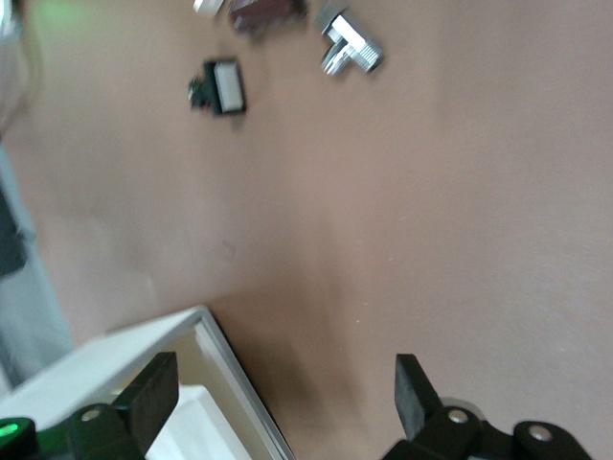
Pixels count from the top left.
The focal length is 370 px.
the metal fitting located at <349, 49> depth (from camera) (centimeters) ... 28.0
viewer distance to the drawer located at <213, 379> (centimeters) ... 52.4
point <165, 248> distance from lens (centimeters) ... 51.2
measured depth of point <507, 235> (centimeters) ... 28.7
depth reading for point <496, 312> (centimeters) ... 31.2
